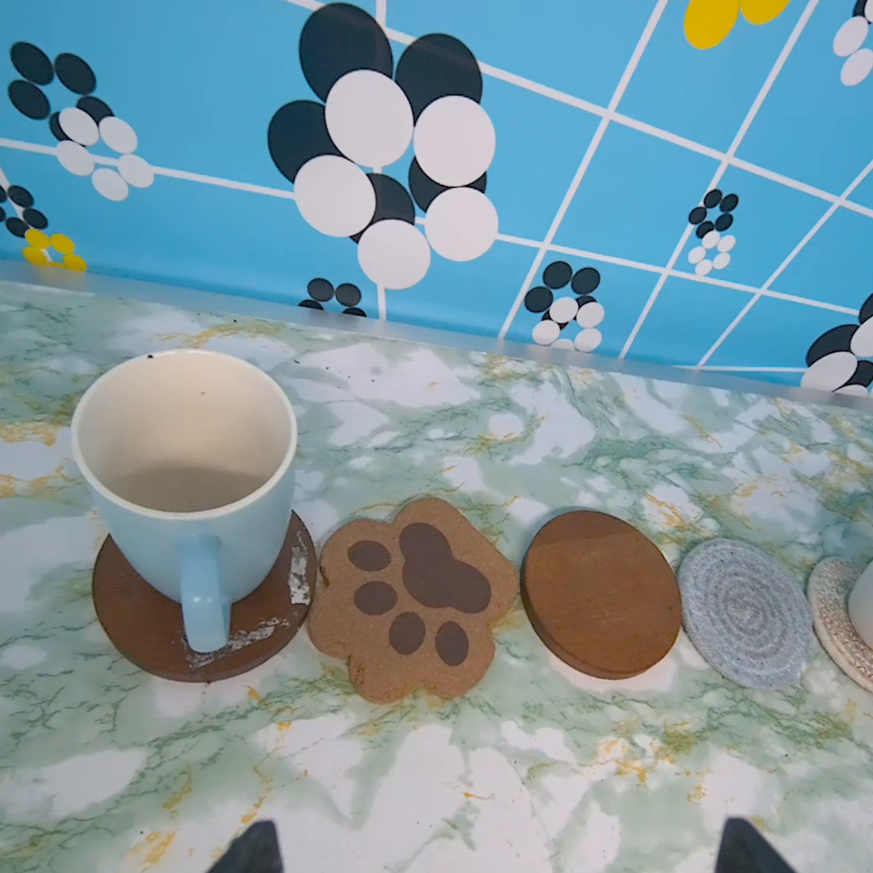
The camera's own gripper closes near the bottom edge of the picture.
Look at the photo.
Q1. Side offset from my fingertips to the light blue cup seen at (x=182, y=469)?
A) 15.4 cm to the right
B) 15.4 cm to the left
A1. B)

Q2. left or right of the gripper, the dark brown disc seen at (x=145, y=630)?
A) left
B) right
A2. A)

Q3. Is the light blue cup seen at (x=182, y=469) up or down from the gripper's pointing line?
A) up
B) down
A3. B)

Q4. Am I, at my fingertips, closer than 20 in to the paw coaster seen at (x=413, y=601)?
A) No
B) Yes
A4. B)

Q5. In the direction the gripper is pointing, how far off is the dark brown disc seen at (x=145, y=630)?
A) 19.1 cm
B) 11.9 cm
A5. A)

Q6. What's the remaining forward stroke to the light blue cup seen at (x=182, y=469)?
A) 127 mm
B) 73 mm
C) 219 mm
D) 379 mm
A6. C)

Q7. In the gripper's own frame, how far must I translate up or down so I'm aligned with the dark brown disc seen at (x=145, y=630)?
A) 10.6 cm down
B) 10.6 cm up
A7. A)

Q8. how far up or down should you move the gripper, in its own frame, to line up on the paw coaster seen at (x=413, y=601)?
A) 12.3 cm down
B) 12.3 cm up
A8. A)

